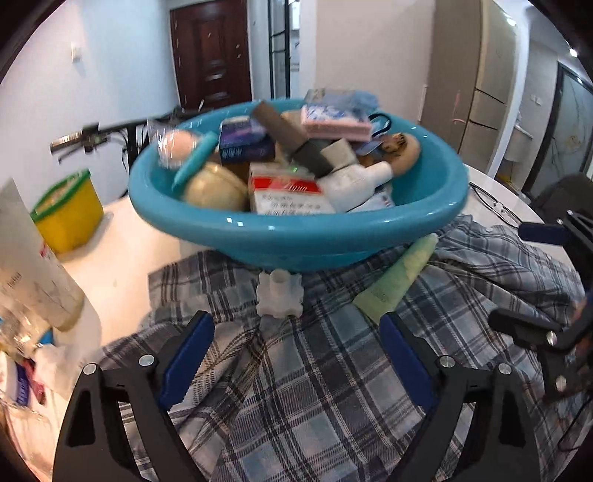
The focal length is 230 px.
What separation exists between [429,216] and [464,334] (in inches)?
5.20

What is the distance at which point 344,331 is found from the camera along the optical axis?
0.166 metres

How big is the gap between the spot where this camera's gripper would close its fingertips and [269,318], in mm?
46

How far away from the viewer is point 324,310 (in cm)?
17.7

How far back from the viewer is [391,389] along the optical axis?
0.131 meters

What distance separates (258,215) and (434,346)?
16.8cm

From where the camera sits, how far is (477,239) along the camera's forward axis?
22.4 cm

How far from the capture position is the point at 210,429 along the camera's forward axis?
0.345 feet

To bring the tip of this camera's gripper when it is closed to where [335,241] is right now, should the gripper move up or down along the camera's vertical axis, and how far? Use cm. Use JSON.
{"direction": "up", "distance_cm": 3.8}

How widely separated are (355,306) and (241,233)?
0.123 meters

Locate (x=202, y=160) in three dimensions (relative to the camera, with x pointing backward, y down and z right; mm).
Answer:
(-182, -81, -85)

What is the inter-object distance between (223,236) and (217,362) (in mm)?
92

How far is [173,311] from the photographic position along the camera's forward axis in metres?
0.161

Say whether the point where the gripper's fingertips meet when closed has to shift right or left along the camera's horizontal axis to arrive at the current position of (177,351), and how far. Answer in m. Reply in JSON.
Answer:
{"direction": "left", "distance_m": 0.044}

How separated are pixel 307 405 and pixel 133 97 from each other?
2.008 meters

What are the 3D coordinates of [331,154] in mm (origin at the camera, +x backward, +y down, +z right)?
(-212, -96, 35)

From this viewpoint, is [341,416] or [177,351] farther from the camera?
[341,416]

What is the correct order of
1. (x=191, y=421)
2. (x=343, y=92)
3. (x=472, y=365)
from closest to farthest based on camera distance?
(x=191, y=421) < (x=472, y=365) < (x=343, y=92)

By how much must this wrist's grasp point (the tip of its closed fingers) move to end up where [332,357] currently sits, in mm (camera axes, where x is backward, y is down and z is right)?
(-21, 43, 26)

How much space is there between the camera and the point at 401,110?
4.435ft

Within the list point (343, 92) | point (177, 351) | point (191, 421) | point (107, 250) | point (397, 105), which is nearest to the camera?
point (177, 351)

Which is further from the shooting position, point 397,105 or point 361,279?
point 397,105

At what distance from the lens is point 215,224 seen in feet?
0.329

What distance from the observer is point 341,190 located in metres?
0.191

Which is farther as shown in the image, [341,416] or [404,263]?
[404,263]

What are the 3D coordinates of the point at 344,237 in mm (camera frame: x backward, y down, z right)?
(-96, -6, 21)

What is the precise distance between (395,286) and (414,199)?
10.8cm
